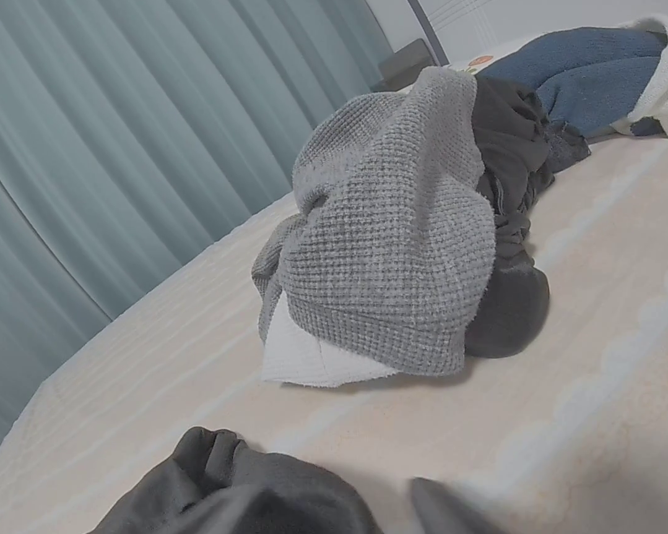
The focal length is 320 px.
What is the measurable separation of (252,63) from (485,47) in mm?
856

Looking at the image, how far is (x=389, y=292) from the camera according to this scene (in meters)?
0.12

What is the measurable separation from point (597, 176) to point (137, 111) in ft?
4.65

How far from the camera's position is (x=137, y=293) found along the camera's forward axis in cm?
124.2

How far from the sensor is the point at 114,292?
1209mm

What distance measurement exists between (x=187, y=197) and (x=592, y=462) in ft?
4.54

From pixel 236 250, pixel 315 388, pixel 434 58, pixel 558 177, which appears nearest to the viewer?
pixel 315 388

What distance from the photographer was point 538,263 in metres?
0.17

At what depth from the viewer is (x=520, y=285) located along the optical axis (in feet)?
0.41

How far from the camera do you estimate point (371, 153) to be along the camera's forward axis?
0.417 ft

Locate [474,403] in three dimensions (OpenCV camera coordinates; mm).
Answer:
(59, 55, 118)

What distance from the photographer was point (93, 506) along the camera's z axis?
0.540 feet

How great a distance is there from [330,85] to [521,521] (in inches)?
60.74

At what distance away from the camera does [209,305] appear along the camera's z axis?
42.5 centimetres

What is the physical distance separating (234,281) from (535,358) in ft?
1.32

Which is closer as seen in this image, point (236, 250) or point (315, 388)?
point (315, 388)

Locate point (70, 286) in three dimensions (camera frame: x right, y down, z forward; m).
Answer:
(-1.140, 0.044, 1.144)

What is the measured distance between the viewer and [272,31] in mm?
1182

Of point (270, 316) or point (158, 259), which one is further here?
point (158, 259)

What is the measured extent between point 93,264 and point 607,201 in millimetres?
1545

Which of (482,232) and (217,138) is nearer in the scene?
(482,232)

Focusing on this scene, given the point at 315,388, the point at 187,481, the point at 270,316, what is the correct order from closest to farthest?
the point at 187,481 < the point at 315,388 < the point at 270,316

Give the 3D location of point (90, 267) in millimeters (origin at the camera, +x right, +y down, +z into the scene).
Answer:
(-1025, -34, 1159)
